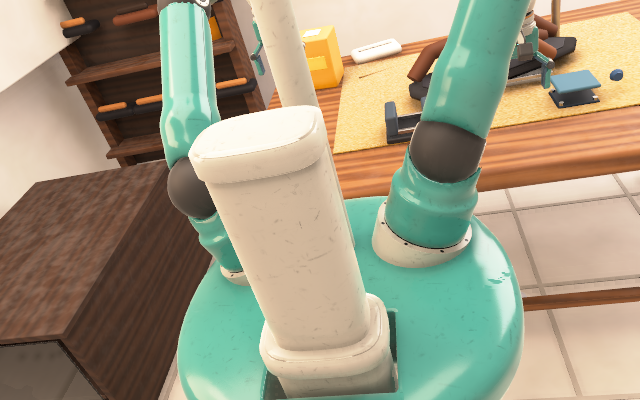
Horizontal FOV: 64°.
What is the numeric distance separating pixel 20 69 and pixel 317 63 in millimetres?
1345

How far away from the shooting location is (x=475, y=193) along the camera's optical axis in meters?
0.782

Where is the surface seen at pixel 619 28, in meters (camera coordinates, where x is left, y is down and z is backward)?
(-0.940, -0.538, -1.601)

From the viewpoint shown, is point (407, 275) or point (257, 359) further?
point (407, 275)

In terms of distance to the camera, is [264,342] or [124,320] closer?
[264,342]

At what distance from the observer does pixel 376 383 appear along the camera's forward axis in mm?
664

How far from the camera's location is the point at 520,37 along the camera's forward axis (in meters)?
0.930

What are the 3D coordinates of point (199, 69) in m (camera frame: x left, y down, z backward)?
(0.199, -0.216, -0.843)

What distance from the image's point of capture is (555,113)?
1289 millimetres

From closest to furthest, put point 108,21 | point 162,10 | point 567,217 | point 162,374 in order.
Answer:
point 162,10, point 162,374, point 567,217, point 108,21

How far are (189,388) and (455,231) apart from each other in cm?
45.3

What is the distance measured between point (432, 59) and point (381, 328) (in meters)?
1.063

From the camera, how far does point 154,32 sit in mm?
2562

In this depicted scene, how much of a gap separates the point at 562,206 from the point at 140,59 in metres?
2.104

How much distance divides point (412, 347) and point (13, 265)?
62.73 inches

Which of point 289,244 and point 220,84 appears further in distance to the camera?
point 220,84

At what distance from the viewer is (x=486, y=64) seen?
0.659 metres

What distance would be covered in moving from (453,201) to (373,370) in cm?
26.7

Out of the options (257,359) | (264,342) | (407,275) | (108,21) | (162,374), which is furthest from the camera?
(108,21)

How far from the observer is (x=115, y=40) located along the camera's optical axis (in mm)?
2605

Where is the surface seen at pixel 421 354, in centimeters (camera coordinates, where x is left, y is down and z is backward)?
(-13.3, 20.3, -67.0)

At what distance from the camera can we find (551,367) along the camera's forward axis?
1.567 m

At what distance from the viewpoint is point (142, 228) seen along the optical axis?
187.9cm
